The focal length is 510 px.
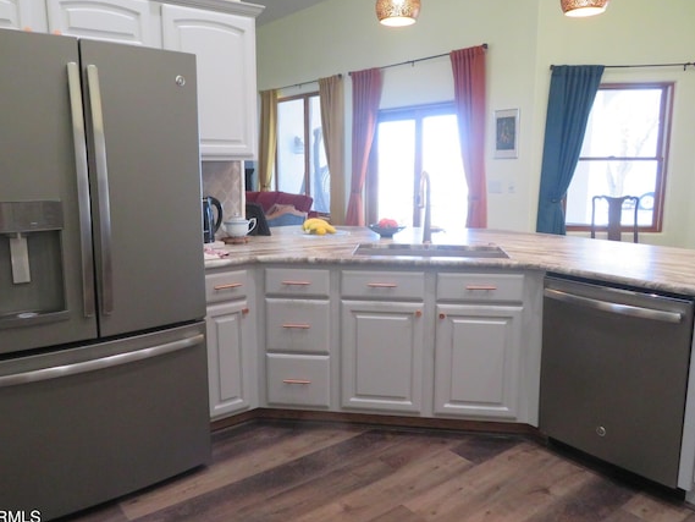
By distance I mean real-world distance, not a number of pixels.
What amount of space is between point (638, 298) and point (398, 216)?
4.68 m

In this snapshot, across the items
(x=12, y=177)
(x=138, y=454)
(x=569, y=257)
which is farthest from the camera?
(x=569, y=257)

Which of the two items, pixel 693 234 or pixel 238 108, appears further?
pixel 693 234

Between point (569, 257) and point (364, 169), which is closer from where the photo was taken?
point (569, 257)

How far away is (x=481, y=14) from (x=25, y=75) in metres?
4.76

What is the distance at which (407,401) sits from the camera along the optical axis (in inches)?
101

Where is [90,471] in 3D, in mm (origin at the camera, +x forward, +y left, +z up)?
(1913, 963, -788)

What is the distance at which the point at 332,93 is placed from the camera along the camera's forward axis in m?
6.89

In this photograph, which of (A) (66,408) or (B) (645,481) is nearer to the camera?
(A) (66,408)

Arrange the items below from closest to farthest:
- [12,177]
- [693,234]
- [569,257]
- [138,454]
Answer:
[12,177] < [138,454] < [569,257] < [693,234]

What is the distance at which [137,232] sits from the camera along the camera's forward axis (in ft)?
6.25

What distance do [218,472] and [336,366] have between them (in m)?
0.74

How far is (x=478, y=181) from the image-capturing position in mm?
5470

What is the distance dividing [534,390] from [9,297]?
2.22 meters

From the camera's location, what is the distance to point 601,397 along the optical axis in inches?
86.5

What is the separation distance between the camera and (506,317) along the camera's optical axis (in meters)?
2.43

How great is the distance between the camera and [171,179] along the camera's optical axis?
6.46ft

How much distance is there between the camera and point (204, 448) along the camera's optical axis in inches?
87.6

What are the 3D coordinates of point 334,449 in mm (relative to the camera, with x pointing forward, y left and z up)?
(2453, 65, -893)

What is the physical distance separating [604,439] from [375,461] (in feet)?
3.21

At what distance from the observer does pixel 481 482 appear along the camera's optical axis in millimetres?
2198

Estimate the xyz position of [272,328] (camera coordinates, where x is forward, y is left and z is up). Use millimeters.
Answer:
(2589, 378, -339)

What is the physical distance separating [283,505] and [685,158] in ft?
16.8
